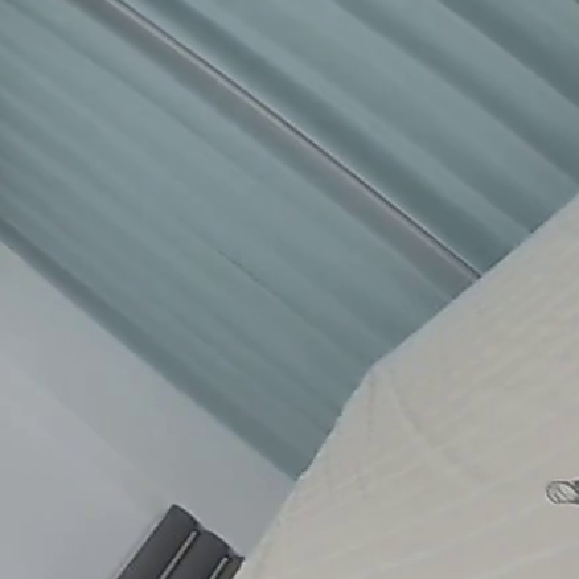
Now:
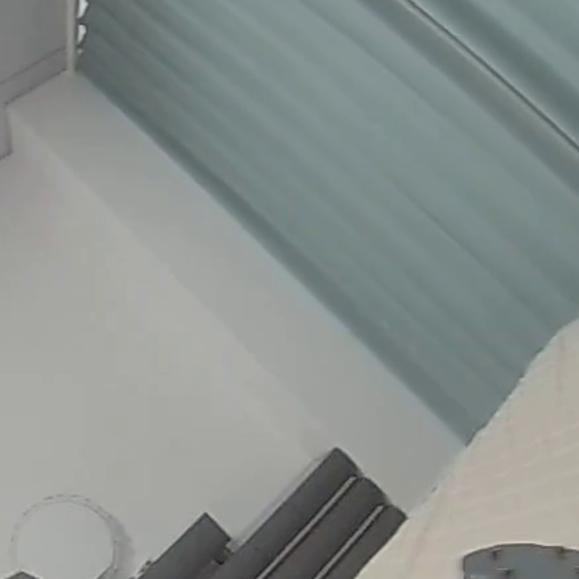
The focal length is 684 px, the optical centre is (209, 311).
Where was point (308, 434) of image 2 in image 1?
[145, 493]
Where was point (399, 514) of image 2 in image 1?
[239, 563]
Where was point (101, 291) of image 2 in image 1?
out of view
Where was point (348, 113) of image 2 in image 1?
[152, 172]
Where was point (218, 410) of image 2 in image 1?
[53, 479]
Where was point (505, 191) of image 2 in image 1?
[308, 237]
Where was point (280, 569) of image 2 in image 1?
out of view
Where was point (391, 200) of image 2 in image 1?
[202, 255]
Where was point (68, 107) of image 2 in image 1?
out of view
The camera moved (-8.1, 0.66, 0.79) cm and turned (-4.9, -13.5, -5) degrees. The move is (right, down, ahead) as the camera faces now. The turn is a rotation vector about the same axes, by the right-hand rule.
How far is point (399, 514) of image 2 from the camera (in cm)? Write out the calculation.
Same point in image 1: (239, 563)
Lens distortion: too large to triangulate
Estimated depth ~ 297.7 cm
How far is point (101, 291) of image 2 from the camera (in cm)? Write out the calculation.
Same point in image 1: out of view, so can't triangulate
Estimated depth ~ 351.4 cm
